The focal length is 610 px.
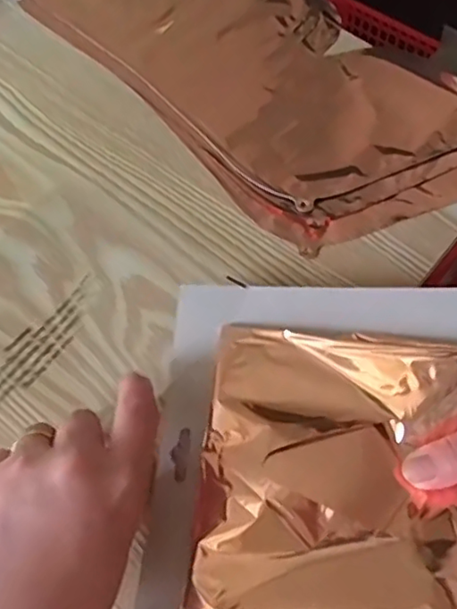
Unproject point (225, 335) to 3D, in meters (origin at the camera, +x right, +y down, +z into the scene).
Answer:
(-0.002, 0.017, 0.339)

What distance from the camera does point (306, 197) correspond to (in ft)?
1.35

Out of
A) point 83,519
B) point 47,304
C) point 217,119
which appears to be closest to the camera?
point 83,519

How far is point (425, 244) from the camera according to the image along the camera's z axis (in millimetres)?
398

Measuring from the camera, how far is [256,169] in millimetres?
427

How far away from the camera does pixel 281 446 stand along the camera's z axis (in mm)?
302

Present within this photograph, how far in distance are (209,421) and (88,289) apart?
12.1 centimetres

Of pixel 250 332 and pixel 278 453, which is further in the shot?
pixel 250 332

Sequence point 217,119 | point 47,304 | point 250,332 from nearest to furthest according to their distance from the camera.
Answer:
1. point 250,332
2. point 47,304
3. point 217,119

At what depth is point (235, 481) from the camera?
30.1 centimetres

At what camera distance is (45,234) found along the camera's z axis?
0.40 metres

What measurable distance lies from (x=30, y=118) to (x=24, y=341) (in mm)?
182

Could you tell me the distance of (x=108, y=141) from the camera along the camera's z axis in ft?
1.45

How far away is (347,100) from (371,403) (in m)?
0.26

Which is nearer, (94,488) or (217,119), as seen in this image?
(94,488)

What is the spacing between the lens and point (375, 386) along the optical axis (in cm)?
31.3

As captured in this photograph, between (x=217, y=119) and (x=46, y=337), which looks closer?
(x=46, y=337)

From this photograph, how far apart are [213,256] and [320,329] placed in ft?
0.32

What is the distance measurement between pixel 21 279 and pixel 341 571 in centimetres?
25.2

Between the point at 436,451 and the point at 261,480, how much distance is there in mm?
89

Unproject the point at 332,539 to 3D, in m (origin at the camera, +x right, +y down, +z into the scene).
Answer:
(0.048, 0.108, 0.281)

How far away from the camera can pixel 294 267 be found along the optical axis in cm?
39.2

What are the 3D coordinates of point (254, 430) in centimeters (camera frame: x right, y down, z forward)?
(1.4, 6.4, 30.9)
